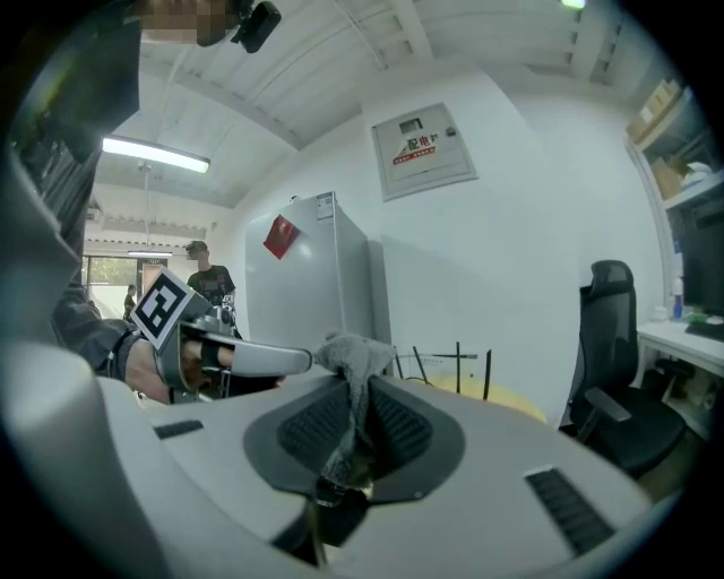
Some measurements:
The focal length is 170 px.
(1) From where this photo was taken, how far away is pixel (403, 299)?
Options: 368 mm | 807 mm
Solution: 807 mm
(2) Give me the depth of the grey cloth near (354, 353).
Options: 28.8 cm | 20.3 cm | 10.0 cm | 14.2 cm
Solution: 10.0 cm
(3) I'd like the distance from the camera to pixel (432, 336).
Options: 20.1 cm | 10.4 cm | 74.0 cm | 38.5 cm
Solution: 74.0 cm
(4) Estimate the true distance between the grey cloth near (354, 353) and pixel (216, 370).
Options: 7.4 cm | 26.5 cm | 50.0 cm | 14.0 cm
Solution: 14.0 cm
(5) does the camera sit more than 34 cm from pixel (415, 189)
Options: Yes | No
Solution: Yes
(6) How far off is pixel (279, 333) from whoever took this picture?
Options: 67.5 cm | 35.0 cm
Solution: 67.5 cm
